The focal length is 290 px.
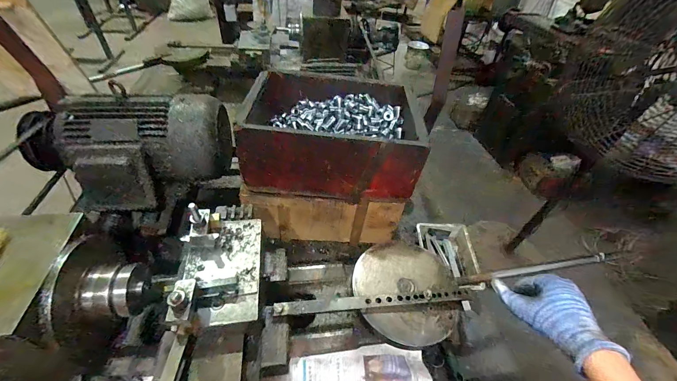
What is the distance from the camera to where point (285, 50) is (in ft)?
4.176

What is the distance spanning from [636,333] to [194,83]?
2173 mm

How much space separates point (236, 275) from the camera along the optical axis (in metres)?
0.443

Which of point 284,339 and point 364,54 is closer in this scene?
point 284,339

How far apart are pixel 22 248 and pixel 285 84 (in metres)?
0.519

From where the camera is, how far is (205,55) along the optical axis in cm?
118.0

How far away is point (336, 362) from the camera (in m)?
0.516

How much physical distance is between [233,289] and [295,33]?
104.8 centimetres

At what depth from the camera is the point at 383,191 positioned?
59.7 centimetres

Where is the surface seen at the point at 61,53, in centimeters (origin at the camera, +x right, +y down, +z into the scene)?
(-70.1, -34.6, 73.9)

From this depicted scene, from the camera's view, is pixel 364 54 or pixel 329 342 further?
pixel 364 54

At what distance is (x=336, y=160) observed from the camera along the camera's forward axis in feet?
1.816

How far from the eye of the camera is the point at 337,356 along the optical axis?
1.702 feet

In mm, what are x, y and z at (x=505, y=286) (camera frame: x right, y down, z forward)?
(232, 134, 407)

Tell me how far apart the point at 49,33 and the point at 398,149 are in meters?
0.868

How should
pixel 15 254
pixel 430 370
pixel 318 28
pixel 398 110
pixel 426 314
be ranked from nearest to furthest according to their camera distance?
1. pixel 15 254
2. pixel 426 314
3. pixel 430 370
4. pixel 398 110
5. pixel 318 28

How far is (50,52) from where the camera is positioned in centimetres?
71.5

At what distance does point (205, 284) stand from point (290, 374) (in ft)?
0.759

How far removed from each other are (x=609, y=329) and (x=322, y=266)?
1.516m

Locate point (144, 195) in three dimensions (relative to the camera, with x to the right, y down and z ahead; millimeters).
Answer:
(-391, 10, 589)

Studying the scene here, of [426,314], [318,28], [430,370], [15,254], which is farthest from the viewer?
[318,28]

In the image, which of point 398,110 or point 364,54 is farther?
point 364,54

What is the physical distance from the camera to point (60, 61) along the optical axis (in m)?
0.756
